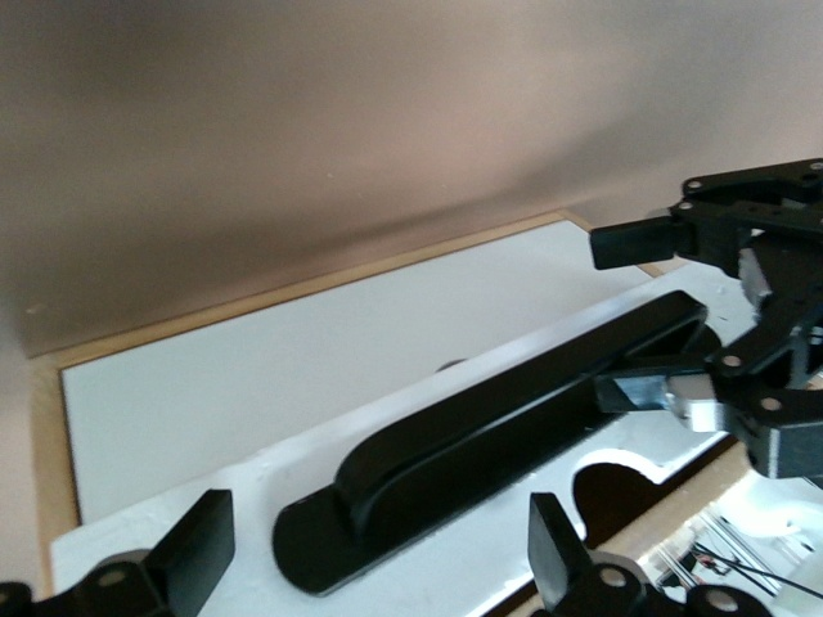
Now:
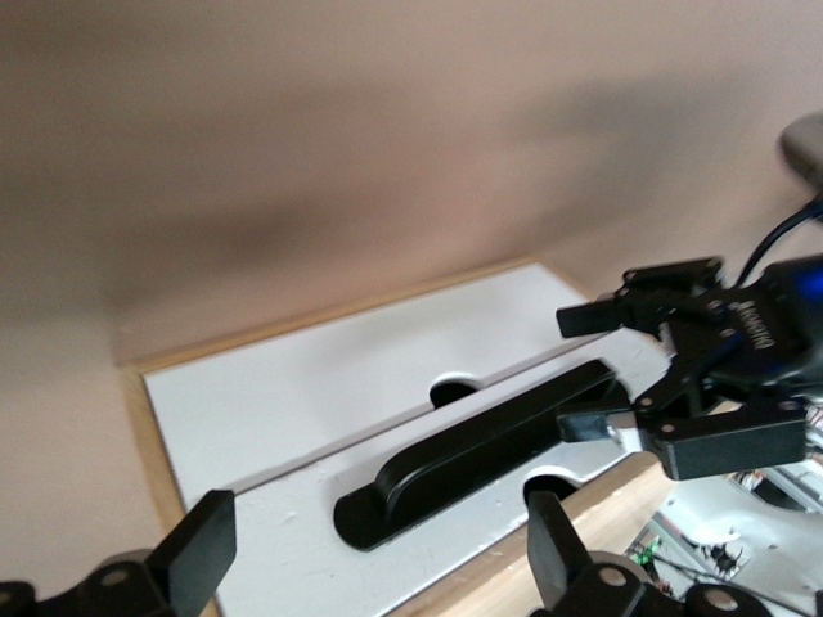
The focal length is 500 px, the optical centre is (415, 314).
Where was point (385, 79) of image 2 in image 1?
out of view
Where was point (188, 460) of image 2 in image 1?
[99, 485]
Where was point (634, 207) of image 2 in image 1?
[687, 146]
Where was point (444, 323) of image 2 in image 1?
[450, 292]
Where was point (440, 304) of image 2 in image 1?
[446, 268]
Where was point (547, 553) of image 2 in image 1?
on the gripper
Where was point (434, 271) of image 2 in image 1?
[438, 228]
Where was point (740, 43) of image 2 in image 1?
out of view
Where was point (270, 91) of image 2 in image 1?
out of view
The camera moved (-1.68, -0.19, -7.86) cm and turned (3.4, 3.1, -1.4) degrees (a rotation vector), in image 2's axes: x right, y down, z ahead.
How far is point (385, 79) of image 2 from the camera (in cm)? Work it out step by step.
Match in image 1: out of view, so can't triangulate
Depth by eye ≈ 28.7 cm
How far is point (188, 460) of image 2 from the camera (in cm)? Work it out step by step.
Match in image 1: (99, 485)
Lens distortion: small
With the camera's turn undone = (99, 485) rotated by (-3.4, -3.1, 1.4) degrees = (47, 517)
Shift in x = 47 - 188 = -141 px
Pixels from centre = 47 - 415 = -368 px
Depth = (focal length · move right - pixels from centre · move ahead) / shift = (500 · (-1.68) - (-368) · (-7.86)) / (-141) = (-840 - 2892.48) / (-141) = -3732.48 / (-141) = 26.5 cm
